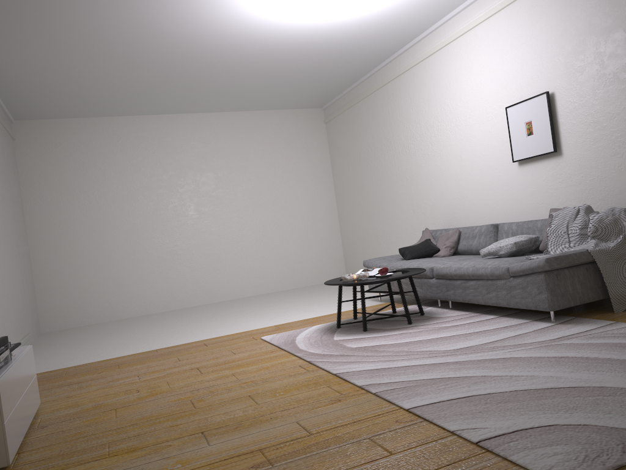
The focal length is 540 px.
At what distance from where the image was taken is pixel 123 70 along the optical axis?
662 cm

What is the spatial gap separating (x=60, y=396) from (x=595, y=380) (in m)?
3.46

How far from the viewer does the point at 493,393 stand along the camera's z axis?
103 inches

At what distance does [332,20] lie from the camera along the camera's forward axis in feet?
19.6

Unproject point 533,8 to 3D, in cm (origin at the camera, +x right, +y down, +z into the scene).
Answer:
(190, -216, 516)

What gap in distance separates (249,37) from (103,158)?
379 cm

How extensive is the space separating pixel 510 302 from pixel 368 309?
197cm

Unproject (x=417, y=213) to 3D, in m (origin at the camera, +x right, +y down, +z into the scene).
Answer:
(1.15, -0.31, 7.54)

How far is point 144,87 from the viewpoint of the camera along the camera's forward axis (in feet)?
24.3

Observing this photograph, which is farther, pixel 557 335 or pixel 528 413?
pixel 557 335

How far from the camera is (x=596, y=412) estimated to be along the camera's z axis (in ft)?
7.27

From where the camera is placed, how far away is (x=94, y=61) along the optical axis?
20.4ft

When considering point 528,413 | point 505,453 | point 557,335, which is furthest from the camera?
point 557,335

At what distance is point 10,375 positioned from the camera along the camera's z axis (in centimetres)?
277

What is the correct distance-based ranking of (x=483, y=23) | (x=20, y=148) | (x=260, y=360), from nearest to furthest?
(x=260, y=360) < (x=483, y=23) < (x=20, y=148)

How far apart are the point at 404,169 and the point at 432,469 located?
607 cm

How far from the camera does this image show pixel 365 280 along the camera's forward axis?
15.2ft

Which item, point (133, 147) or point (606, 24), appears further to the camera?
point (133, 147)

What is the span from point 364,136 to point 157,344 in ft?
15.5

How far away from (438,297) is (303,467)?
3.33 m

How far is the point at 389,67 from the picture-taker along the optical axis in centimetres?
771

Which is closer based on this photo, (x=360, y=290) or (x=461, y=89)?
(x=360, y=290)

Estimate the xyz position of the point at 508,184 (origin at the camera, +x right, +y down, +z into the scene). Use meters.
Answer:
(1.86, -0.55, 5.79)
